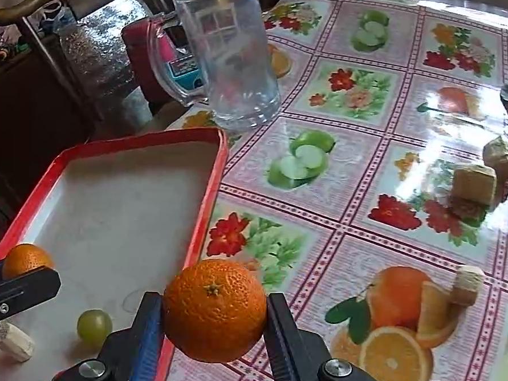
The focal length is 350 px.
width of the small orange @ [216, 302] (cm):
3
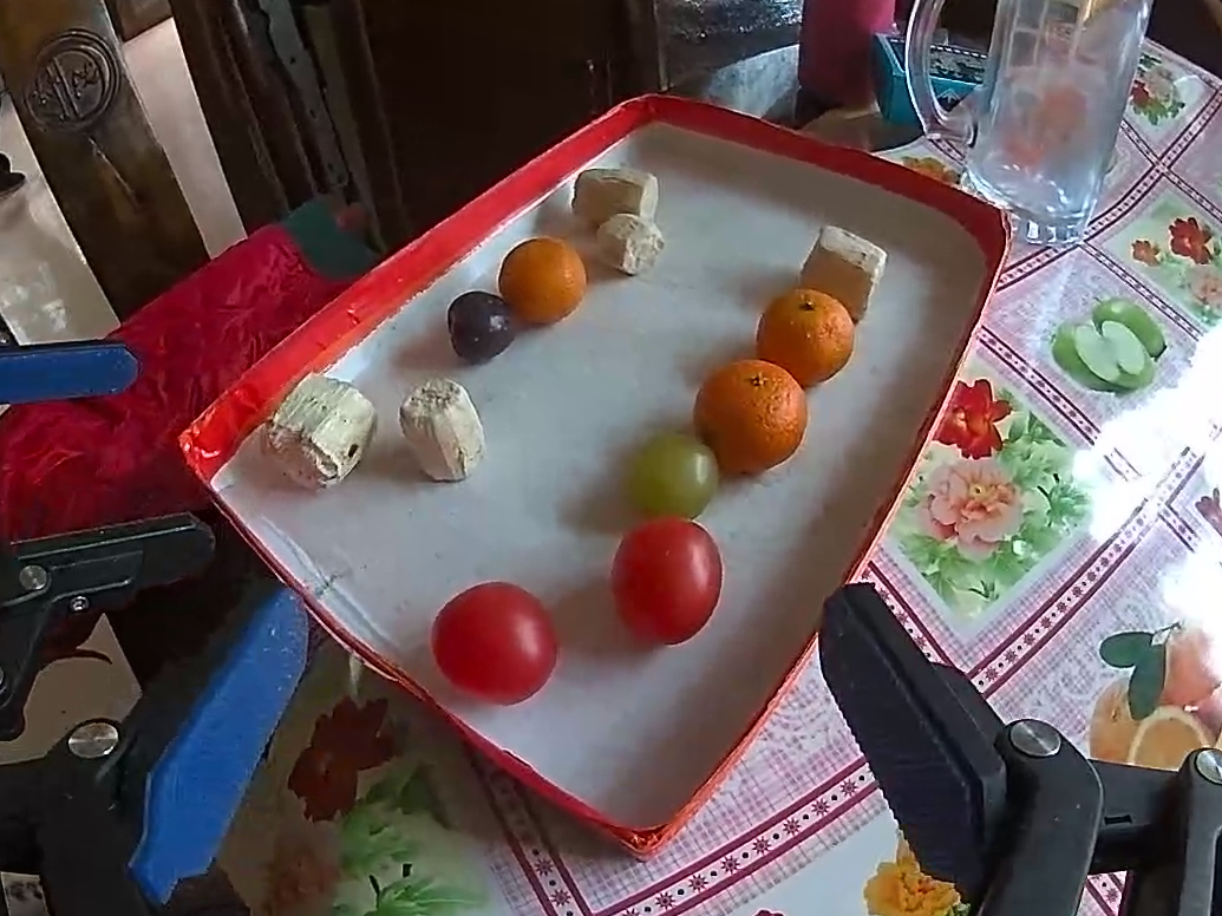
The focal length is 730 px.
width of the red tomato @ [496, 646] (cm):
3
